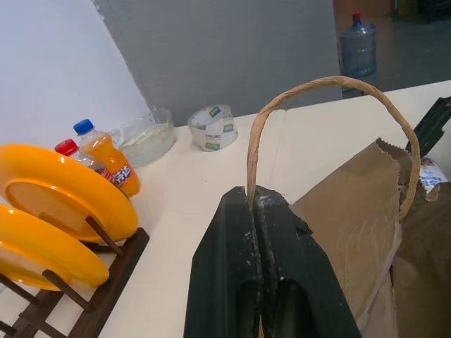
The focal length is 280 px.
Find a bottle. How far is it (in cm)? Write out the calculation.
Position in the image: (96, 144)
Opposite edges: (76, 123), (140, 187)
Size in the image = sqrt((140 - 76)^2 + (187 - 123)^2) = 91 px
Physical size: about 15.5 cm
Depth = focal length * physical size / size in the image = 280 * 15.5 / 91 = 47.7 cm
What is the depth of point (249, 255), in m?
0.061
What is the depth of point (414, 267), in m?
0.211
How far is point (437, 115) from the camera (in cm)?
22.7
